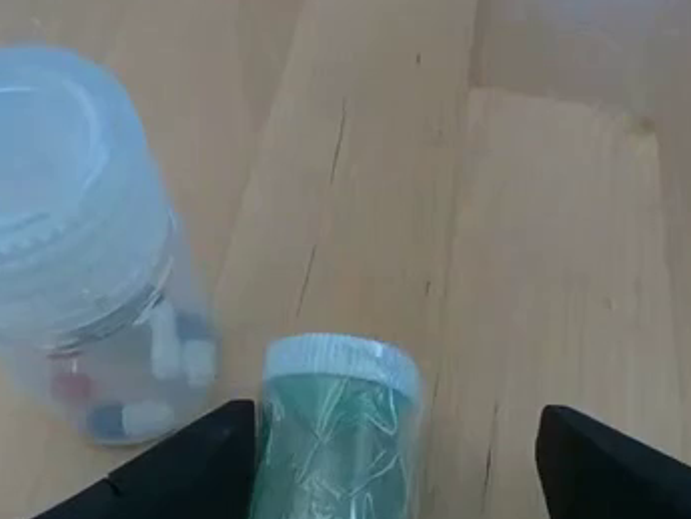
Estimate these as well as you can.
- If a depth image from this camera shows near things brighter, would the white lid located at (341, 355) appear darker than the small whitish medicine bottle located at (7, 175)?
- Yes
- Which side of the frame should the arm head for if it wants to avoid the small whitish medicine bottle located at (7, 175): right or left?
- Right
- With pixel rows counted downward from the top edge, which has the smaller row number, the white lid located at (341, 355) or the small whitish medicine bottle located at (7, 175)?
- The small whitish medicine bottle
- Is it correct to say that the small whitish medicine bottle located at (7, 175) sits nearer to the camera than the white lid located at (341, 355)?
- Yes
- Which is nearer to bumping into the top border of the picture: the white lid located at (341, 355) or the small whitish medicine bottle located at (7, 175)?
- The small whitish medicine bottle
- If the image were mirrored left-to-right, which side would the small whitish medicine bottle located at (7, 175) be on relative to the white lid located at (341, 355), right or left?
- Right
